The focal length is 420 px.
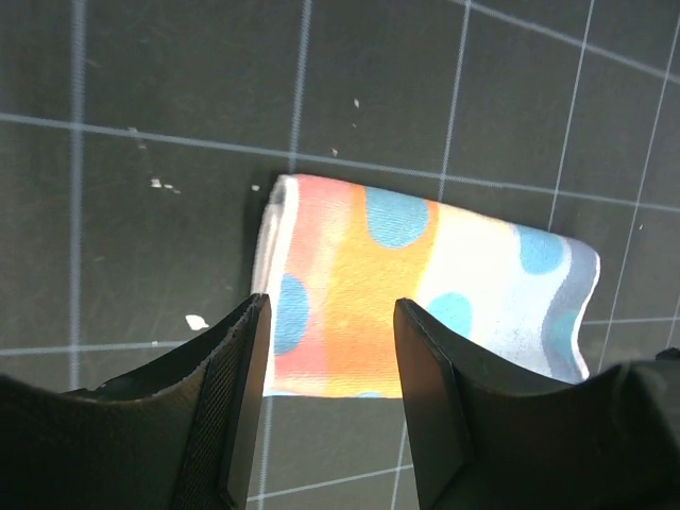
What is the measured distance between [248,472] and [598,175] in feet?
1.150

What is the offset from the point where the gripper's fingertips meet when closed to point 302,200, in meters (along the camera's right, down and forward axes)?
(-0.016, -0.047, 0.062)

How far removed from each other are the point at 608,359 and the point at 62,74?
46.8 centimetres

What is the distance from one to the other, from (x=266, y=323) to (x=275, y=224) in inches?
3.18

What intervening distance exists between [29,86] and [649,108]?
434mm

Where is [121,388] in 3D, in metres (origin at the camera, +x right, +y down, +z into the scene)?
(-0.037, 0.022, 0.070)

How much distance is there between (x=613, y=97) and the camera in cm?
32.8

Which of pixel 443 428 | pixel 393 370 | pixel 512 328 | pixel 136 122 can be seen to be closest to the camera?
pixel 443 428

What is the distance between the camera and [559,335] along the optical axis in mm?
329

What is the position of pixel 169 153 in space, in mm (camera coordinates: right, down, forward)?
(-86, -52, 208)

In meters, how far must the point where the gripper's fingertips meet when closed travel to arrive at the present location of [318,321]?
0.089

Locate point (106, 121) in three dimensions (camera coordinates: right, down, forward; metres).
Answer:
(-0.110, -0.064, 0.195)

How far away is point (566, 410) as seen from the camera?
45 millimetres

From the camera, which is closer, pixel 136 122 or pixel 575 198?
pixel 136 122

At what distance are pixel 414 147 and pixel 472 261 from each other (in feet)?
0.274

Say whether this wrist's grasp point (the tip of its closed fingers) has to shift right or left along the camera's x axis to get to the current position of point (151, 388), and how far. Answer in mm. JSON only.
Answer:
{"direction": "left", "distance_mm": 29}

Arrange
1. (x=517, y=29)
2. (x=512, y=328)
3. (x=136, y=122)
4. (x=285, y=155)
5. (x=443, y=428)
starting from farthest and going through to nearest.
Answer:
(x=512, y=328), (x=517, y=29), (x=285, y=155), (x=136, y=122), (x=443, y=428)

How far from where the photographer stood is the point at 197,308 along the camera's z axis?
9.00 inches

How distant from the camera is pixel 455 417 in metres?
0.075

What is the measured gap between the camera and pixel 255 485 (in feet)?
0.867

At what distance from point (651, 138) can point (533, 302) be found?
0.190m

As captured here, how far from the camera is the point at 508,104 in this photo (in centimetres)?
28.8

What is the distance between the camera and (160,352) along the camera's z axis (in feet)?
0.738

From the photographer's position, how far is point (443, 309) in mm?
280

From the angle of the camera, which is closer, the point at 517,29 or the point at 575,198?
the point at 517,29

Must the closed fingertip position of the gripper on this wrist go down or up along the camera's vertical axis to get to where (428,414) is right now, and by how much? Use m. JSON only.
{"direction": "down", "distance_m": 0.018}

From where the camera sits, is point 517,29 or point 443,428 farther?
point 517,29
